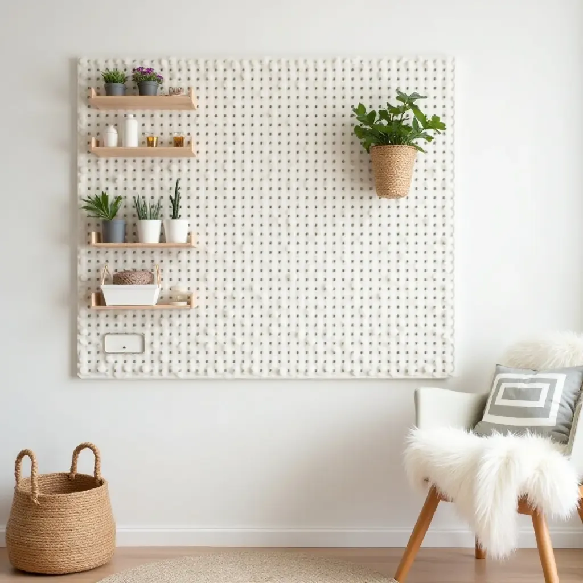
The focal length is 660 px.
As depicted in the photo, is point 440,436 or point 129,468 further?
point 129,468

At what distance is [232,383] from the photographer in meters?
2.60

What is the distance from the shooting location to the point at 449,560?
7.98ft

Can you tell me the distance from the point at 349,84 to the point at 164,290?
108cm

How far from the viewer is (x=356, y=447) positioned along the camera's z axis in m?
2.59

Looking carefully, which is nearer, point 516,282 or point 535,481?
point 535,481

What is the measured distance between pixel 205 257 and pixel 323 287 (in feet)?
1.56

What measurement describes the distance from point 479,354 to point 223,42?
1.58m

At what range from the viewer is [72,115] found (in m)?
2.60

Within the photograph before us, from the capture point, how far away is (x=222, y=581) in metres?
2.20

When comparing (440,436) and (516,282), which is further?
(516,282)

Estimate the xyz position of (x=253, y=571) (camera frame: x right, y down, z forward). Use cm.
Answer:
(-13, 97, 229)

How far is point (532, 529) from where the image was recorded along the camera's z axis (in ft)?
8.37

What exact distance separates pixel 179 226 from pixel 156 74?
585 mm

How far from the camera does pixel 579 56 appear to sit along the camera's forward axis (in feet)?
8.48

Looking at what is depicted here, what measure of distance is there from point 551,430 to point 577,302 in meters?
0.71

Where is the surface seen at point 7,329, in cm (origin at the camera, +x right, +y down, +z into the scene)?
(-112, 15, 260)

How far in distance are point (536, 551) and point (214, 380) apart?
1400 mm

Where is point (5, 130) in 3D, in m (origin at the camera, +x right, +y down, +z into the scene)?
(-1.12, -0.63, 2.59)

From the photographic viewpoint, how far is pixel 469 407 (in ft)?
7.68

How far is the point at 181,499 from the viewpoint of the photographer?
2.59 m
